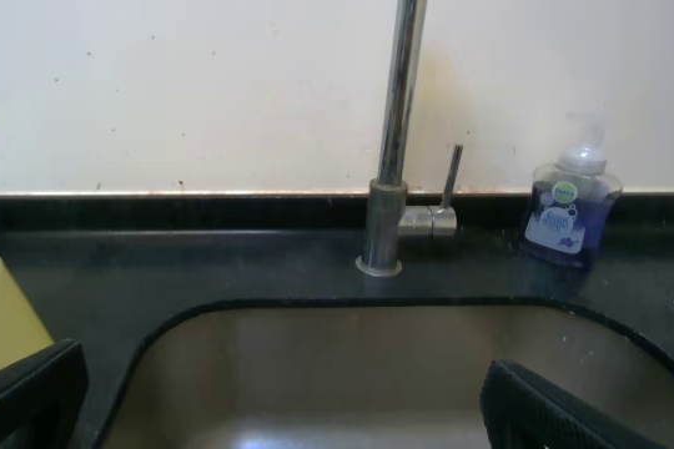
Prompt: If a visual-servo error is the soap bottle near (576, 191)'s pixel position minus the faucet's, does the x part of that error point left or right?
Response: right

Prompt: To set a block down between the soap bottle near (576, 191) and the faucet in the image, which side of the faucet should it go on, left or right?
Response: right

